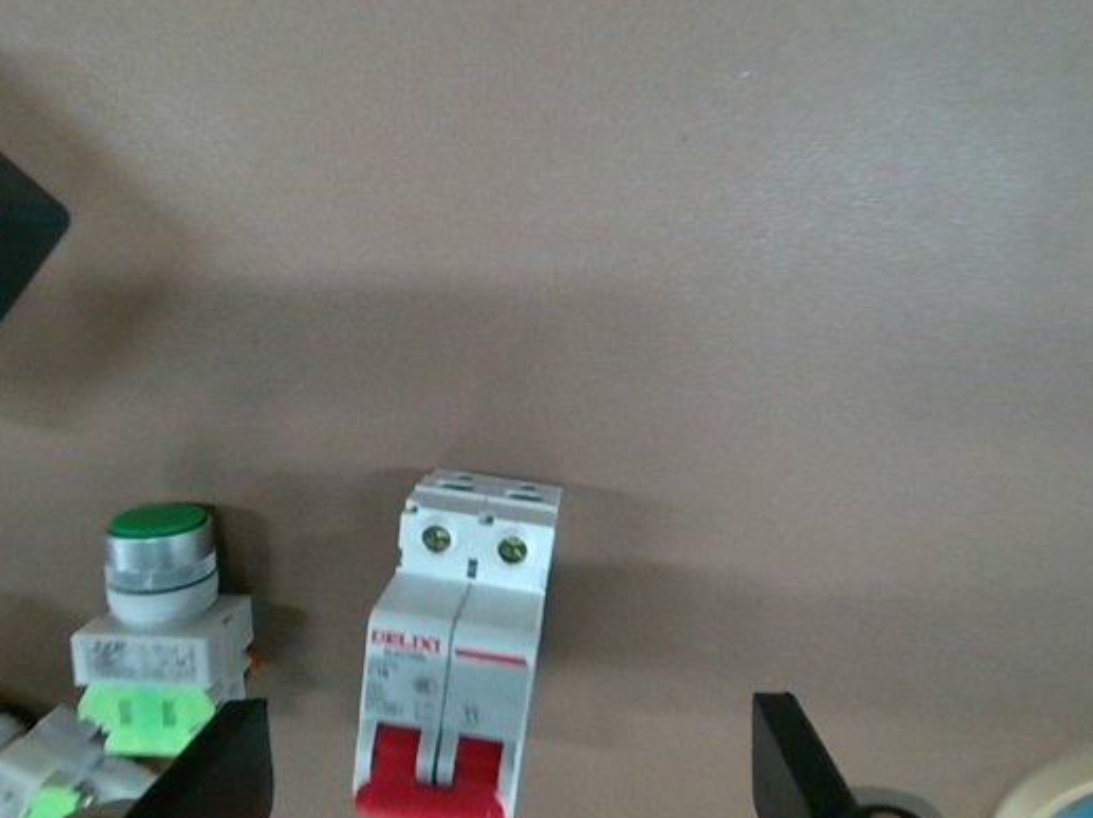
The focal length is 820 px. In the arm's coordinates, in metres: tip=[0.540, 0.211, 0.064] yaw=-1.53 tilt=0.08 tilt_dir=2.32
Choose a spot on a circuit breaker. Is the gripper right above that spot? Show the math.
Circuit breaker: at (453, 675)
Where the gripper would land: (516, 685)
Error right in the image ≈ -0.013 m
Error up in the image ≈ 0.003 m
Image right, in the arm's axes = (cos(yaw), sin(yaw)) = (cos(-1.53), sin(-1.53)) = (0.041, -0.999)
Image up, in the arm's axes = (-sin(yaw), cos(yaw)) = (0.999, 0.041)
Move = error right × image right + error up × image up = -0.013 × (0.041, -0.999) + 0.003 × (0.999, 0.041) = (0.002, 0.013) m
Target = tip + move = (0.540, 0.211) + (0.002, 0.013) = (0.542, 0.224) m
Length of the move = √(0.002² + 0.013²) = 0.013 m
Lined up (within 0.02 m)? 0.013 < 0.02, so yes
